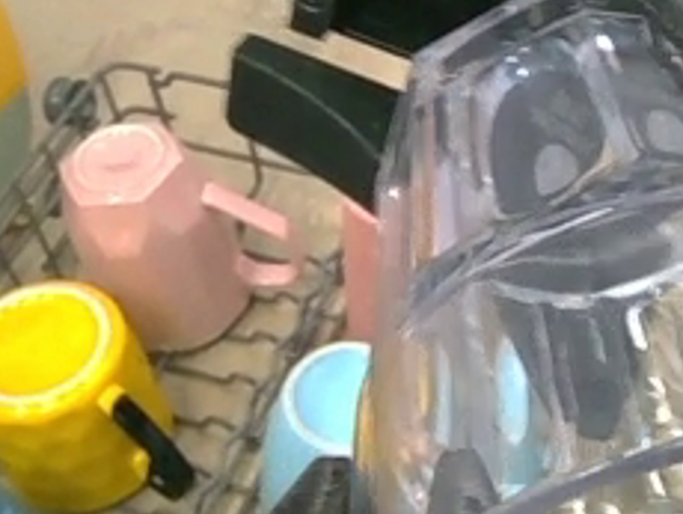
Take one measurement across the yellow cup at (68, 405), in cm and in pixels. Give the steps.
Real size ≈ 11.8 cm
Edge pixels: (6, 294), (124, 503)
Apparent size = √((124 − 6)² + (503 − 294)²) = 240 px
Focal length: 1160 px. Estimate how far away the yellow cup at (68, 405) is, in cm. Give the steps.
Distance from the camera = focal length × real size ÷ apparent size = 1160 × 11.8 ÷ 240 = 57.0 cm
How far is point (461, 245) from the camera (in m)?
0.137
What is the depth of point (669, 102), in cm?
14.6
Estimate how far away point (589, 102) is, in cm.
15.0
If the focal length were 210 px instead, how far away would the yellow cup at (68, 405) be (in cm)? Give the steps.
Distance from the camera = focal length × real size ÷ apparent size = 210 × 11.8 ÷ 240 = 10.3 cm
